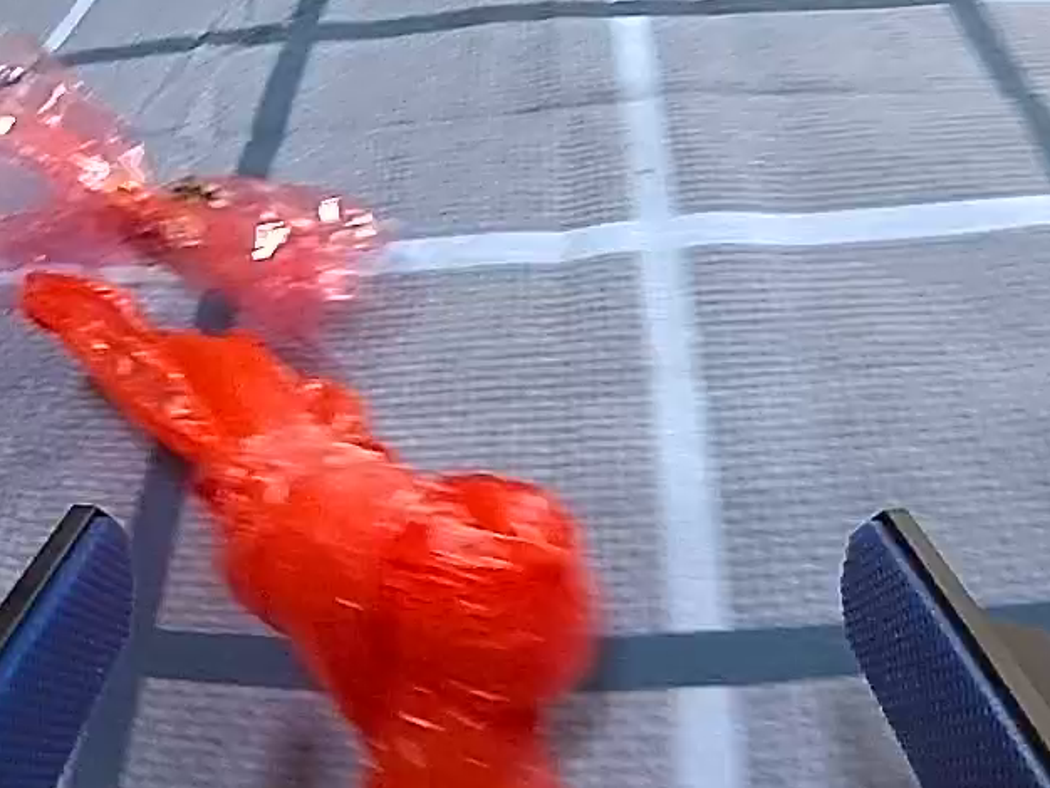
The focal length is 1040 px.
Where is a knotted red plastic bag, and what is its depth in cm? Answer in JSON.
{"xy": [438, 597], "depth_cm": 12.8}
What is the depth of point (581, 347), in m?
0.216
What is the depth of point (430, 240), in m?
0.248
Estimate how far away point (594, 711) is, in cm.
15.6
